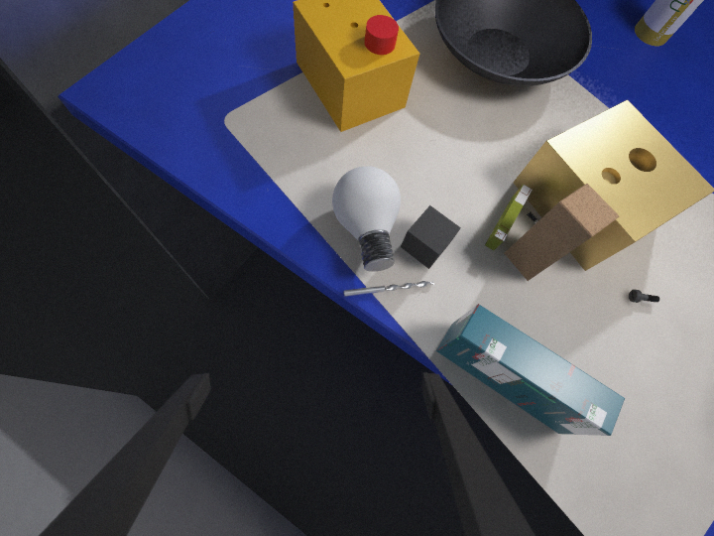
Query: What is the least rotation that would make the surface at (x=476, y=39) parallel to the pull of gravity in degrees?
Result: Roughly 89°
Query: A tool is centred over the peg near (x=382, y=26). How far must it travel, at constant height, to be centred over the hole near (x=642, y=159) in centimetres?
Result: Roughly 24.7 cm
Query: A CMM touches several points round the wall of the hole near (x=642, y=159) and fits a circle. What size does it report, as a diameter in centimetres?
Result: Roughly 2.4 cm
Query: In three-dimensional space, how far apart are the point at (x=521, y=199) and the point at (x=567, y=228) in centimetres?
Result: Roughly 8.4 cm
